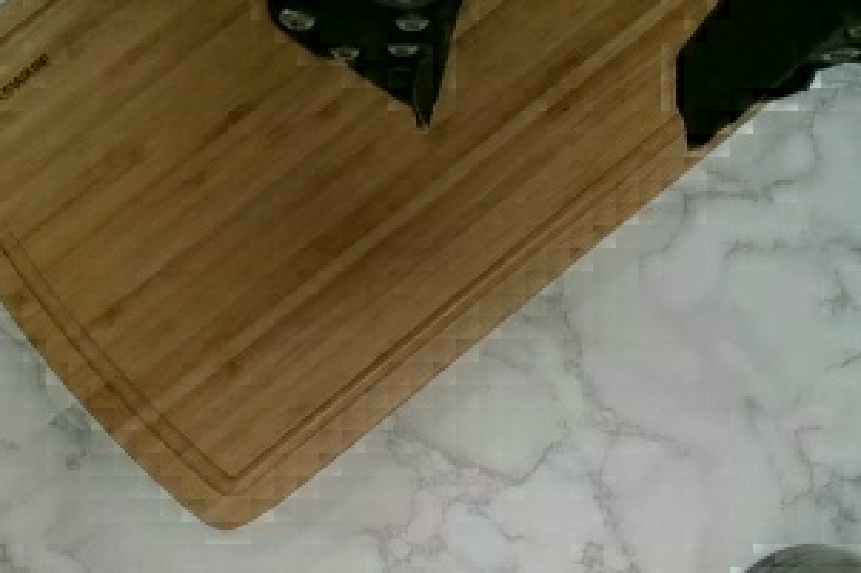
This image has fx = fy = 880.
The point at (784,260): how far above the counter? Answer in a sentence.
Measured up from the counter, the point at (784,260) is at 0 millimetres.
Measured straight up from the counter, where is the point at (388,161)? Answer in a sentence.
Relative to the counter, the height of the point at (388,161) is 18 millimetres.
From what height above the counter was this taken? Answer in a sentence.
The camera is 450 millimetres above the counter.
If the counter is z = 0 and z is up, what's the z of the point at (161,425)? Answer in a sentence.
Measured up from the counter, the point at (161,425) is at 18 millimetres.
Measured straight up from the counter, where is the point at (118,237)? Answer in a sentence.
The point at (118,237) is 18 millimetres above the counter.
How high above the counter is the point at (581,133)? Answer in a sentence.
Measured up from the counter, the point at (581,133) is at 16 millimetres.
